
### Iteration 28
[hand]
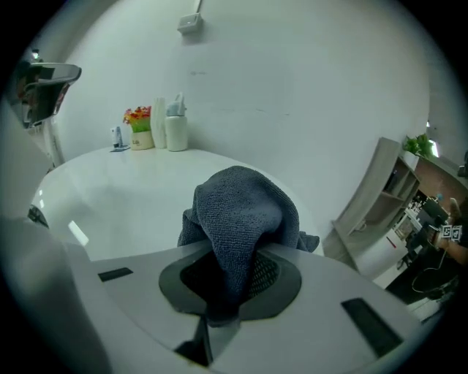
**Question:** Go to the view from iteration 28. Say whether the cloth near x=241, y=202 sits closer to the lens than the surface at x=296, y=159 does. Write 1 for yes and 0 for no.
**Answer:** 1

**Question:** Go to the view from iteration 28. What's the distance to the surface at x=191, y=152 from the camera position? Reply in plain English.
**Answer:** Estimated at 40.7 cm.


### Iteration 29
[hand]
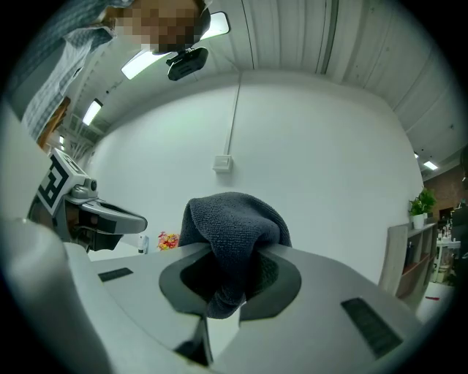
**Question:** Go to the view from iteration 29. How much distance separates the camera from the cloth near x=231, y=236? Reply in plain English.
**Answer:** 7.2 cm from the camera.

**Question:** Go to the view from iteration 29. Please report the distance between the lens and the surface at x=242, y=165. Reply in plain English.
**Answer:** Depth: 57.6 cm.

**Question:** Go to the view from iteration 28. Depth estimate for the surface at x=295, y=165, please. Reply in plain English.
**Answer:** I'd estimate 47.0 cm.

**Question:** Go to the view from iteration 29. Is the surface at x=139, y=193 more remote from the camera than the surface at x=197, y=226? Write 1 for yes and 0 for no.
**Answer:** 1

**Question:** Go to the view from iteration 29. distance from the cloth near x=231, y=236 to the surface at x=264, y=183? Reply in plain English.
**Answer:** approx 47.9 cm

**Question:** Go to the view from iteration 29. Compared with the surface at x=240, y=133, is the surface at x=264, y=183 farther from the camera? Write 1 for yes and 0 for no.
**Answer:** 0

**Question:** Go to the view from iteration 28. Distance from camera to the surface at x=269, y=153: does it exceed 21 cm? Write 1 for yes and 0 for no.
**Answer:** 1

